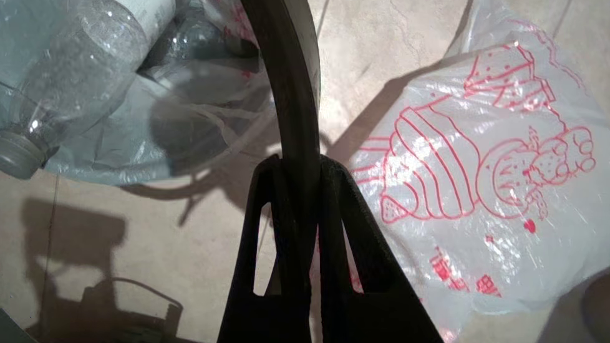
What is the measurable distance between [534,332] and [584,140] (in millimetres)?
363

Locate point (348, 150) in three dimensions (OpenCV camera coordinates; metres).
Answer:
(0.061, -0.028, 0.572)

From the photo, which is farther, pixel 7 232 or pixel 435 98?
pixel 7 232

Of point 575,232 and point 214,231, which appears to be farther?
point 214,231

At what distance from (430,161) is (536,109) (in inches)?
4.91

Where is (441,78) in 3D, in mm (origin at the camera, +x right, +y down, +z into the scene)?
(156, -105, 477)

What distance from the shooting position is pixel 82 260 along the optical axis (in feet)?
1.895

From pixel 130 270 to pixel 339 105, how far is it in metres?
0.395

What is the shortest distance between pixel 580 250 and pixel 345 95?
0.344 meters

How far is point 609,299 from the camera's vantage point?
631 millimetres

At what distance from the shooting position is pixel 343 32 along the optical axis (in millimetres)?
527

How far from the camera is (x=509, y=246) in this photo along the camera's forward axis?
1.626 ft

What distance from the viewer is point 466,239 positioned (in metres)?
0.492

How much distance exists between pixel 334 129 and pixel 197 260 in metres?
0.282

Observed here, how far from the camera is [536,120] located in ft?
1.523

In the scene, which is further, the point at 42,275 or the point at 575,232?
the point at 42,275

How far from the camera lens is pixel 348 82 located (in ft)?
1.785

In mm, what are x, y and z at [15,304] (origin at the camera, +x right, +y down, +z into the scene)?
(-454, 209, 584)

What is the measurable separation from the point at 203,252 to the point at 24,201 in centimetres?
27.0

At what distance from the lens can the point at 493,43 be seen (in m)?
0.502

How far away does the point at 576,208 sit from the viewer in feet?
1.645
